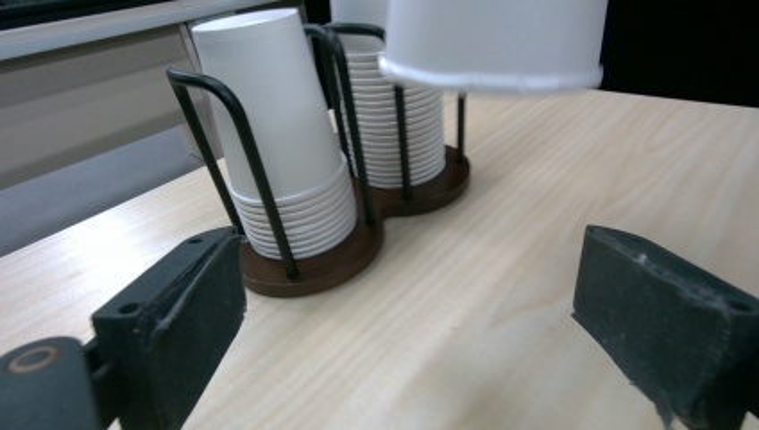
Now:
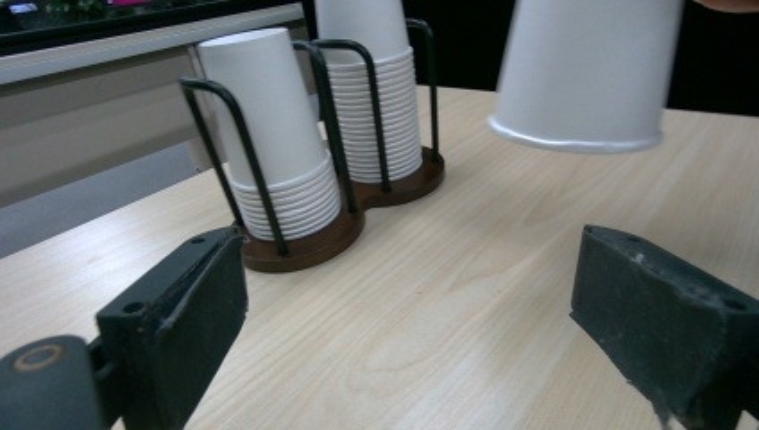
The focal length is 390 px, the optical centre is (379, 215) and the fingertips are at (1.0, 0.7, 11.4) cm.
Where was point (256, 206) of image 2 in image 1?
[261, 222]
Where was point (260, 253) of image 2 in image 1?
[266, 275]
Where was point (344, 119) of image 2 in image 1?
[363, 116]
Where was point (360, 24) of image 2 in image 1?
[382, 5]
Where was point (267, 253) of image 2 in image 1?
[275, 276]
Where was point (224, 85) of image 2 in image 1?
[222, 80]
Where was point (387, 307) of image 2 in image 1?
[419, 346]
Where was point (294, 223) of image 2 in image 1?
[305, 240]
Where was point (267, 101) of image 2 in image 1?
[275, 100]
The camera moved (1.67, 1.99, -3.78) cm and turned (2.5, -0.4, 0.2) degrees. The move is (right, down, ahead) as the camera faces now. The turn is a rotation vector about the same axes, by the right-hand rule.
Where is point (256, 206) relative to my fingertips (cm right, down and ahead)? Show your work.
In image 1: (261, 222)
Lens distortion: small
Corrected for the turn = (261, 222) rotated by (-2.5, 0.4, -0.2) degrees = (264, 239)
Shift in y = 239 - 206 = 33 px
Pixels from centre = 239 - 215 = 24 px
Depth = (focal length · move down - pixels from centre · move ahead) / shift = (390 · 1.99 - 24 · (-3.78)) / 33 = (776.1 - (-90.72)) / 33 = 866.82 / 33 = 26.3 cm
Right of the camera = (x - centre x) · depth / focal length = (256 - 379) · 26.3 / 390 = -8.3 cm
Down from the camera = (y - centre y) · depth / focal length = (206 - 215) · 26.3 / 390 = -0.6 cm
From the fingertips = (right, down, depth) - fingertips = (-8.3, -0.6, 26.3) - (1.0, 0.7, 11.4) = (-9.3, -1.3, 14.9) cm
Between the fingers? no
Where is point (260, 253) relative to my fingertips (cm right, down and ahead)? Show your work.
In image 1: (266, 275)
Lens distortion: small
Corrected for the turn = (266, 275) rotated by (-2.5, 0.4, -0.2) degrees = (268, 293)
Shift in y = 293 - 253 = 40 px
Pixels from centre = 293 - 215 = 78 px
Depth = (focal length · move down - pixels from centre · move ahead) / shift = (390 · 1.99 - 78 · (-3.78)) / 40 = (776.1 - (-294.84)) / 40 = 1070.94 / 40 = 26.8 cm
Right of the camera = (x - centre x) · depth / focal length = (260 - 379) · 26.8 / 390 = -8.2 cm
Down from the camera = (y - centre y) · depth / focal length = (253 - 215) · 26.8 / 390 = 2.6 cm
From the fingertips = (right, down, depth) - fingertips = (-8.2, 2.6, 26.8) - (1.0, 0.7, 11.4) = (-9.2, 1.9, 15.4) cm
Between the fingers? no
